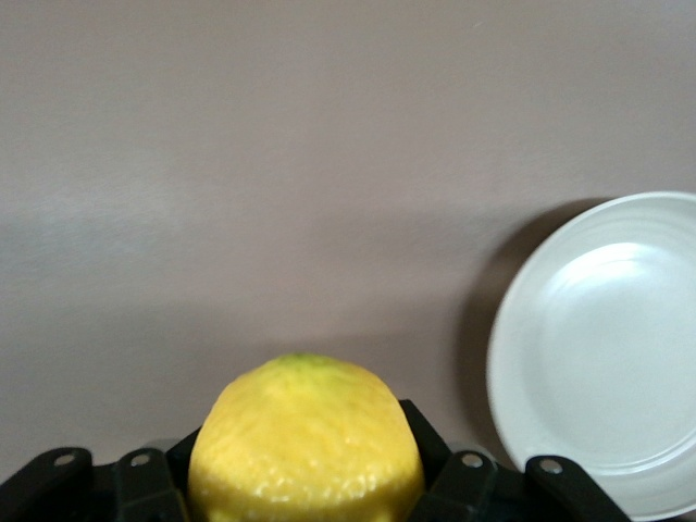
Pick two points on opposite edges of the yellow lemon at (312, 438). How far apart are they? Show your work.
Actual size ≈ 5.9 cm
Edge pixels: (197, 438), (413, 438)
Size in the image = 413 - 197 = 216 px
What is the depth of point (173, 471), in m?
0.106
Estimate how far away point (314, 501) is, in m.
0.094
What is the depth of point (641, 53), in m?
0.254
